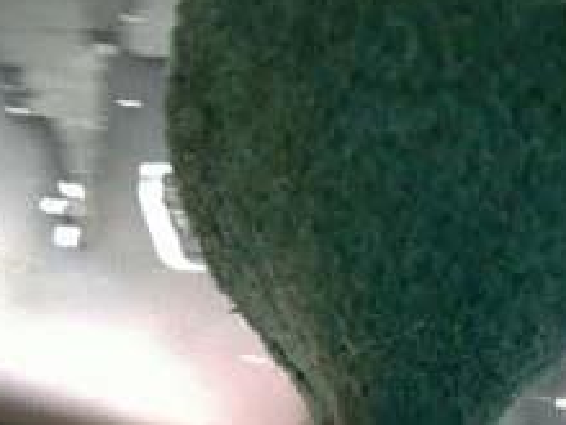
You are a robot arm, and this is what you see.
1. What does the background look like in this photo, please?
A blurry greyish surface with bright glare
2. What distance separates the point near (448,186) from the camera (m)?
0.074
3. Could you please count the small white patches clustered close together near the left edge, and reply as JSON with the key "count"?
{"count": 3}
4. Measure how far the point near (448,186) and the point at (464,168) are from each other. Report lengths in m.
0.002
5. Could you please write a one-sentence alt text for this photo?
A fuzzy, dark green rounded object fills most of a blurry close-up view.
